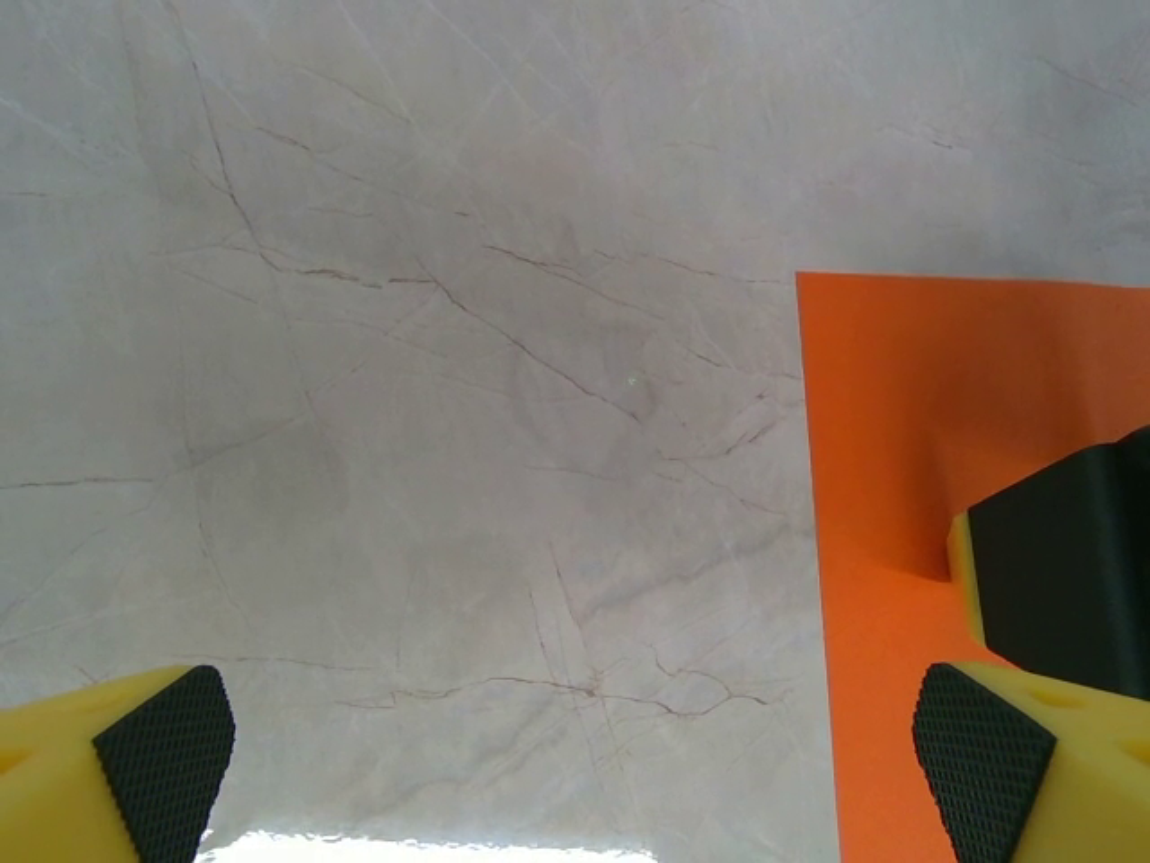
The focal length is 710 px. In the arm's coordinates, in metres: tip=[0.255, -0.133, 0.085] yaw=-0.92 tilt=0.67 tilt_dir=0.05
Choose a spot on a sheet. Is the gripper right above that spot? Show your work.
Sheet: pixel (917, 414)
Going straight down, the gripper lands at: (438, 618)
Offset right in the picture ~ 0.146 m
Offset up in the picture ~ 0.051 m
Picture right, in the arm's axes = (cos(yaw), sin(yaw)) = (cos(-0.92), sin(-0.92)) = (0.606, -0.796)
Picture up, in the arm's axes = (-sin(yaw), cos(yaw)) = (0.796, 0.606)
Move = offset right * picture right + offset up * picture up = 0.146 * (0.606, -0.796) + 0.051 * (0.796, 0.606) = (0.129, -0.085) m
New position = tip + move = (0.255, -0.133) + (0.129, -0.085) = (0.384, -0.218) m
Length of the move = sqrt(0.129**2 + (-0.085)**2) = 0.154 m
Lined up (within 0.02 m)? 0.154 >= 0.02, so no
